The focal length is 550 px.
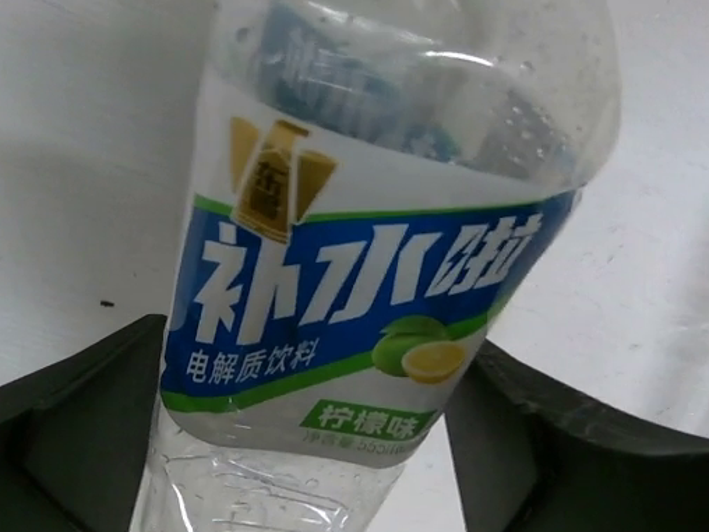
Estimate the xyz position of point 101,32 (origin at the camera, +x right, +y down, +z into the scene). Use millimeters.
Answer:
(-55, -51, 115)

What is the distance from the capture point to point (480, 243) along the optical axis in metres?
0.08

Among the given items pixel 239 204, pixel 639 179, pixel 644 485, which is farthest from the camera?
pixel 639 179

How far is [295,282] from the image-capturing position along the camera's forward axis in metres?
0.08

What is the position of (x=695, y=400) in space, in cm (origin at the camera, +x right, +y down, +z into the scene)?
(13.8, 5.4, 22.9)

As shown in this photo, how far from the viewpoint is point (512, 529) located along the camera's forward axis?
93 millimetres

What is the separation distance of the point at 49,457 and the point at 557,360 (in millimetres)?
172

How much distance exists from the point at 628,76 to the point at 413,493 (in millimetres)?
194

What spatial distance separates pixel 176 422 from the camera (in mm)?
106

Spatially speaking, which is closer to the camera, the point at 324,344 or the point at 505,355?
the point at 324,344

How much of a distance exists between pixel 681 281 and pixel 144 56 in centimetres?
17.5

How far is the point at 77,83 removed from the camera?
12.1cm

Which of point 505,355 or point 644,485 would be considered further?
point 505,355

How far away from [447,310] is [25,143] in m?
0.11

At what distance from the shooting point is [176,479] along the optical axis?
0.386ft

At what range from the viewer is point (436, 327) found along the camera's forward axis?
9.1 centimetres

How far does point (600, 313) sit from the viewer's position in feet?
0.62

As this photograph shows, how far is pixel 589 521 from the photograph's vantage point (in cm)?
6.8

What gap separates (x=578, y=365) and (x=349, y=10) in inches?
6.07

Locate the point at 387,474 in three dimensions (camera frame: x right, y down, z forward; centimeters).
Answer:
(0.7, 4.5, 11.9)

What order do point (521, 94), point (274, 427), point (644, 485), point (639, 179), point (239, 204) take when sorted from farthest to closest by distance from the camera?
point (639, 179) > point (521, 94) > point (274, 427) > point (239, 204) > point (644, 485)

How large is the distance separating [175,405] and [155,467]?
0.03 m

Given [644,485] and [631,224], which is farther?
[631,224]
